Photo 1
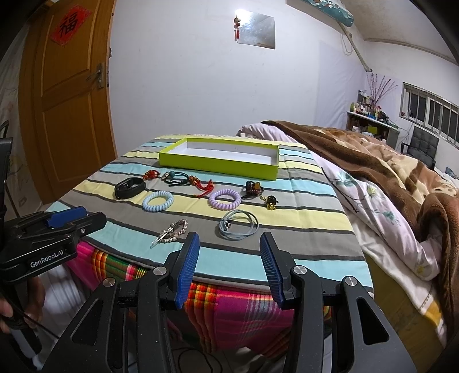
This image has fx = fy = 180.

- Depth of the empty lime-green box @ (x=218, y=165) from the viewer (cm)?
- approximately 36.6 cm
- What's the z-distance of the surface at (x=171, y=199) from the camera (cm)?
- approximately 27.8 cm
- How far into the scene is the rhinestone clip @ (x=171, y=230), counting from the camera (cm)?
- approximately 22.5 cm
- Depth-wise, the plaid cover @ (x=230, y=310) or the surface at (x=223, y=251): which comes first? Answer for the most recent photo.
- the plaid cover @ (x=230, y=310)
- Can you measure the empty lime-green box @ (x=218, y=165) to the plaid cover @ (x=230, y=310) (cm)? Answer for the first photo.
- approximately 28.1 cm
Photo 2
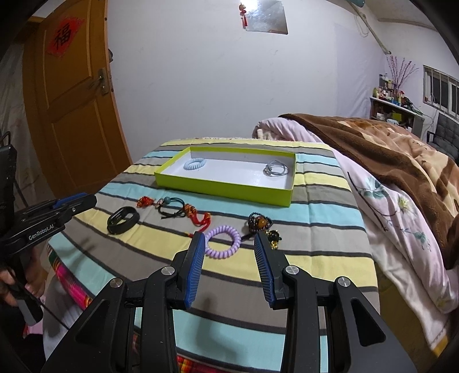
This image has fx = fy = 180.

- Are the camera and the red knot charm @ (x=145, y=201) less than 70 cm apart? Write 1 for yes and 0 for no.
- 1
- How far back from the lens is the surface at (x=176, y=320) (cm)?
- approximately 14.2 cm
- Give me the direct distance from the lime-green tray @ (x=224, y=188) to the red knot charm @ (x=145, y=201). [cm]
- approximately 15.2 cm
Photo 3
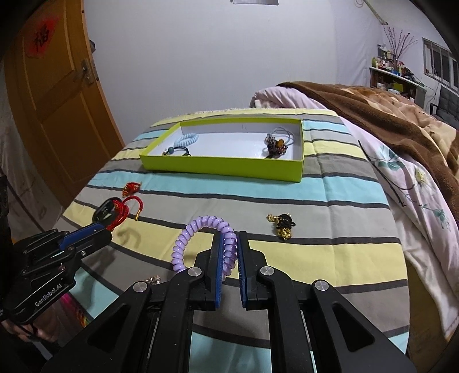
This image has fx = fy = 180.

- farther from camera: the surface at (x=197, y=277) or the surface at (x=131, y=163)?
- the surface at (x=131, y=163)
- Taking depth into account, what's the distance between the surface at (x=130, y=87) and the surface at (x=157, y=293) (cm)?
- approximately 145.5 cm
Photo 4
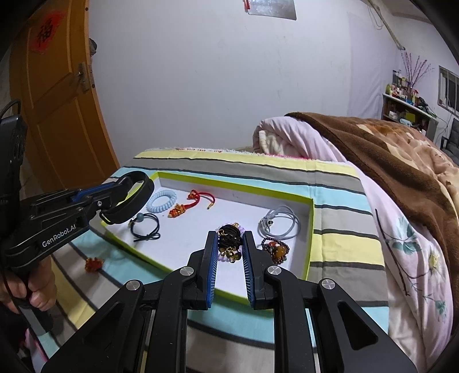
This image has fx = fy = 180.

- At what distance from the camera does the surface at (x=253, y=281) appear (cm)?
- approximately 7.1 cm
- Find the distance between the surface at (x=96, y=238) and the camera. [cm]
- approximately 23.1 cm
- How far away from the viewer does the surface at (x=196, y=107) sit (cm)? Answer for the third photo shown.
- approximately 125.9 cm
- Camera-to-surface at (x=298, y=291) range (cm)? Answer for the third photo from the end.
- approximately 6.1 cm
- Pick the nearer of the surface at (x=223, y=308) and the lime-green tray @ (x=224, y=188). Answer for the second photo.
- the surface at (x=223, y=308)
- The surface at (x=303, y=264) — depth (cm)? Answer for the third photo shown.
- approximately 14.1 cm
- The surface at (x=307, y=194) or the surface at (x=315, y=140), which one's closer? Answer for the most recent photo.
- the surface at (x=307, y=194)
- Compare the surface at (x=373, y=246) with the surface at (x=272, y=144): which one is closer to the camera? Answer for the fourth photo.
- the surface at (x=373, y=246)
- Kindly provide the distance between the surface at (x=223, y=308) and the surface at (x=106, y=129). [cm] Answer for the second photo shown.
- approximately 120.7 cm
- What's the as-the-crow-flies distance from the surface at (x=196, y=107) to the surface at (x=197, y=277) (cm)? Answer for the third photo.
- approximately 140.3 cm
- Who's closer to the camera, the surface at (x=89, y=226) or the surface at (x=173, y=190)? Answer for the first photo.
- the surface at (x=89, y=226)
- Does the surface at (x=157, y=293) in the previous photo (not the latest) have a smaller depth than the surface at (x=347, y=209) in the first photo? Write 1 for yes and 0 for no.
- 1
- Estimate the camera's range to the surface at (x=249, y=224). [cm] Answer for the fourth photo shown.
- approximately 23.7 cm
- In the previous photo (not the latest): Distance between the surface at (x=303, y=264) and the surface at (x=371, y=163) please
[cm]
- approximately 35.0 cm
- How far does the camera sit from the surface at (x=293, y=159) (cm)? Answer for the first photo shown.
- approximately 45.3 cm
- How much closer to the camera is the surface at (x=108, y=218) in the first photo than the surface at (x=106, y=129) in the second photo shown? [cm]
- 66.6 cm
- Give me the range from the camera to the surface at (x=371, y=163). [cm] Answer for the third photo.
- approximately 31.2 cm
